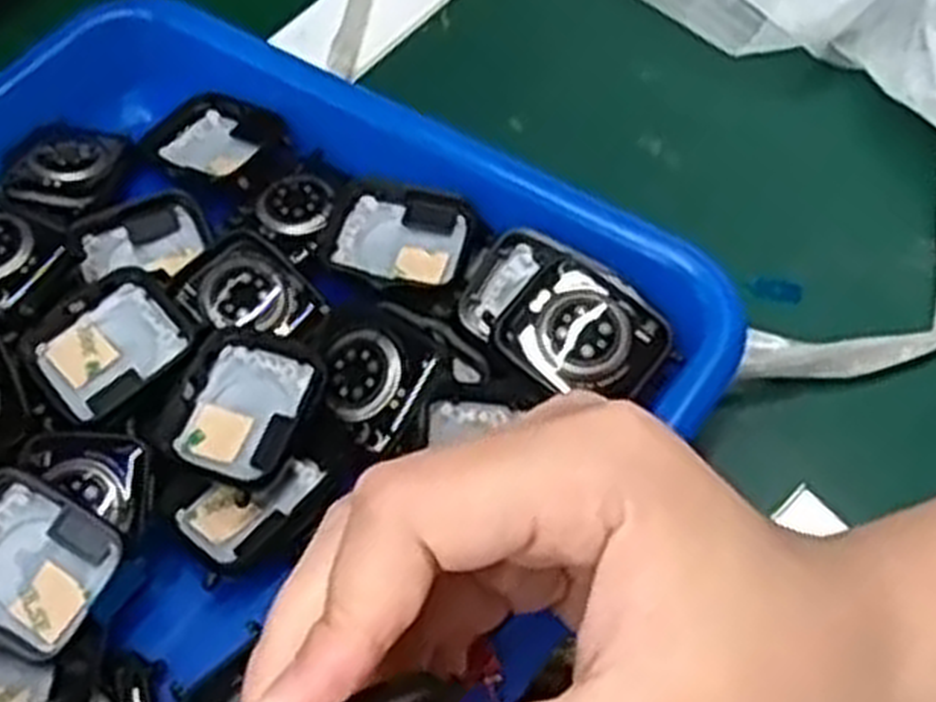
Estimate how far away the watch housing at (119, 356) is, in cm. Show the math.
Edges: (46, 393), (168, 294)
Physical size: about 4.3 cm
Size in the image = sqrt((168 - 46)^2 + (393 - 294)^2) = 157 px
Focal length: about 1180 px
Distance from the camera = focal length * physical size / size in the image = 1180 * 4.3 / 157 = 32.3 cm
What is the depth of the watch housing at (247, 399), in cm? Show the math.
Edges: (276, 338), (210, 476)
Physical size: about 4.1 cm
Size in the image = sqrt((276 - 210)^2 + (476 - 338)^2) = 153 px
Distance from the camera = focal length * physical size / size in the image = 1180 * 4.1 / 153 = 31.6 cm
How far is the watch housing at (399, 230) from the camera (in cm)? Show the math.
Edges: (325, 236), (470, 236)
Physical size: about 4.3 cm
Size in the image = 470 - 325 = 145 px
Distance from the camera = focal length * physical size / size in the image = 1180 * 4.3 / 145 = 35.0 cm
